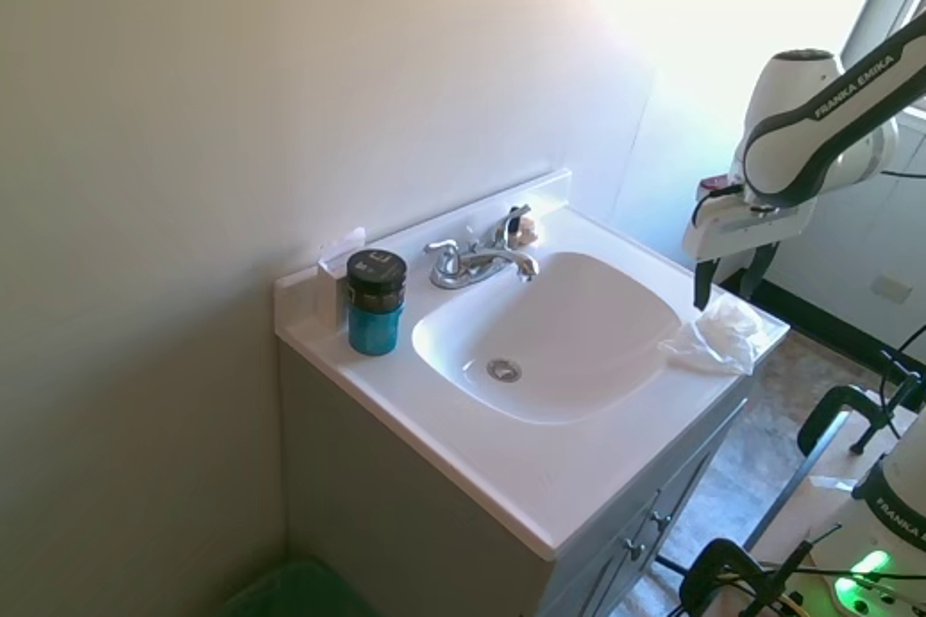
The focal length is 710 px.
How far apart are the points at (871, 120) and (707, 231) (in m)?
0.251
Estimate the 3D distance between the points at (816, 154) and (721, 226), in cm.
20.1
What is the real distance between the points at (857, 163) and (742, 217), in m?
0.174
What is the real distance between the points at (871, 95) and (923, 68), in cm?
4.5
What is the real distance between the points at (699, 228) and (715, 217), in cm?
2.3
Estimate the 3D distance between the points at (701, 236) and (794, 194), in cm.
16.3
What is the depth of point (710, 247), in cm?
92.3
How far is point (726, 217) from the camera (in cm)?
90.0
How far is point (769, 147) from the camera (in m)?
0.744
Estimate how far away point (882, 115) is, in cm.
65.9
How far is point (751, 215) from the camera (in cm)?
92.2
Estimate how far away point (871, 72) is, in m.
0.653
